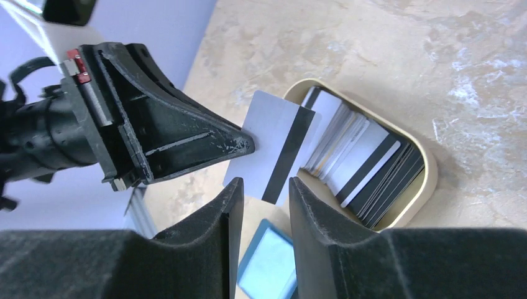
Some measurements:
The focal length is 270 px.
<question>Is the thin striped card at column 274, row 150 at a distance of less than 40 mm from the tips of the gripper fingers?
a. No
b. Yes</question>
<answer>a</answer>
